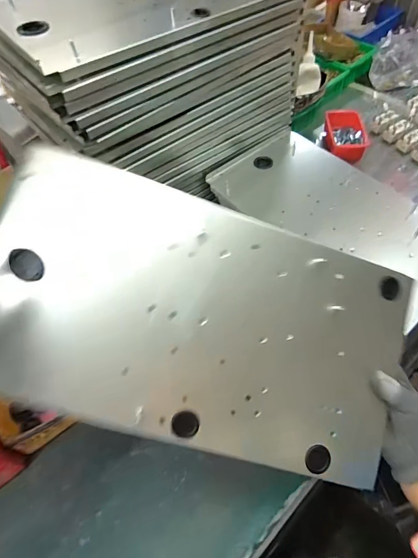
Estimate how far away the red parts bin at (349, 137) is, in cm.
103.0
